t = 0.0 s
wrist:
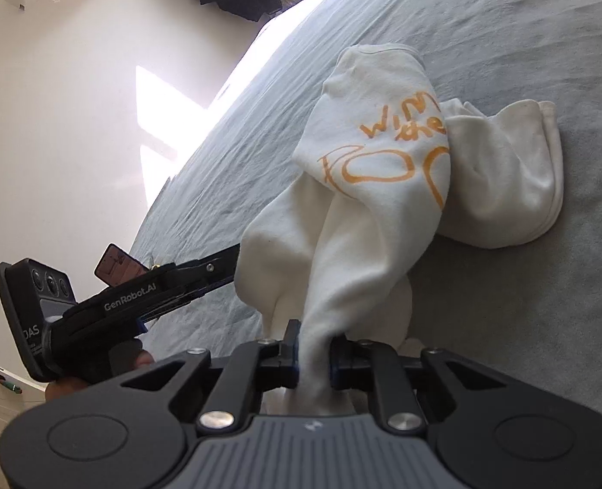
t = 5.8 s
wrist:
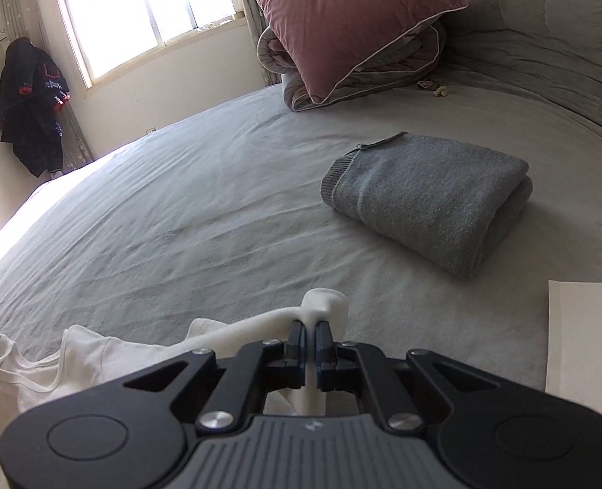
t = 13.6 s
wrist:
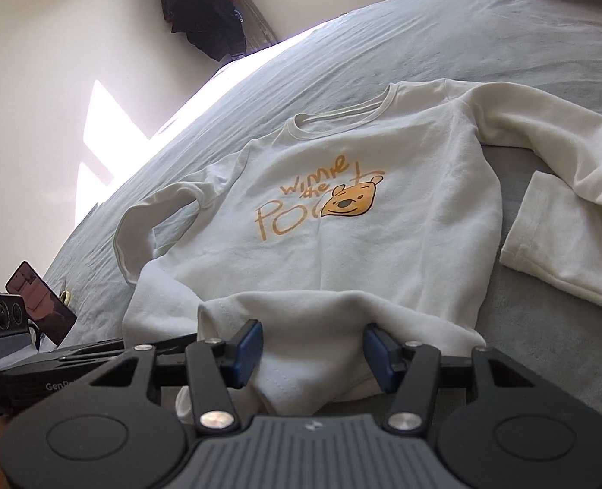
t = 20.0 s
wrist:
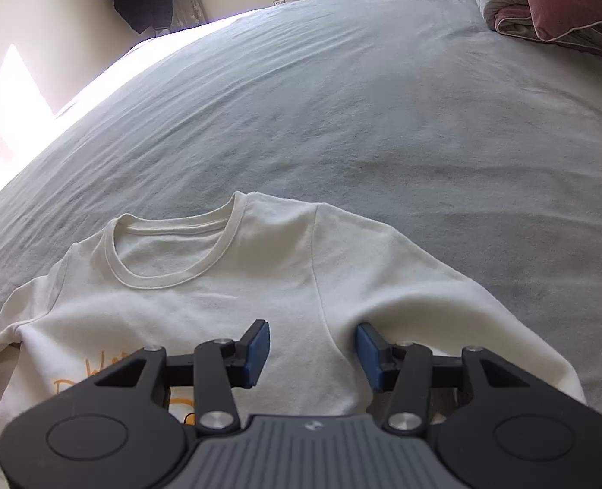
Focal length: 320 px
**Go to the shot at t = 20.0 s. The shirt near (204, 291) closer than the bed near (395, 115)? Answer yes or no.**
Yes.

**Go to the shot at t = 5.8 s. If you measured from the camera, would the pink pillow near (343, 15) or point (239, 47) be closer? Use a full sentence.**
Of the pink pillow near (343, 15) and point (239, 47), the lower depth value goes to the pink pillow near (343, 15).

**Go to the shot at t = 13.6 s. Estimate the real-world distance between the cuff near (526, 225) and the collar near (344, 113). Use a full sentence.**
The vector from the cuff near (526, 225) to the collar near (344, 113) has a length of 0.284 meters.

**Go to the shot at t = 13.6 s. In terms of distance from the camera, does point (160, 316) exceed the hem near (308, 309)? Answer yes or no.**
Yes.

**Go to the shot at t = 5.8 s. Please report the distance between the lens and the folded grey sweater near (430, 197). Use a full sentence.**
The folded grey sweater near (430, 197) sits 0.258 meters from the camera.

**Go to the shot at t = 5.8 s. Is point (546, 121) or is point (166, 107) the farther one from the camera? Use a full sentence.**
Between point (546, 121) and point (166, 107), the greater distance from the camera belongs to point (166, 107).

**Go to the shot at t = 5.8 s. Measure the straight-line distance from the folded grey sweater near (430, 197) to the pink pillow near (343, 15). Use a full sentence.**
The straight-line distance between the folded grey sweater near (430, 197) and the pink pillow near (343, 15) is 0.495 meters.

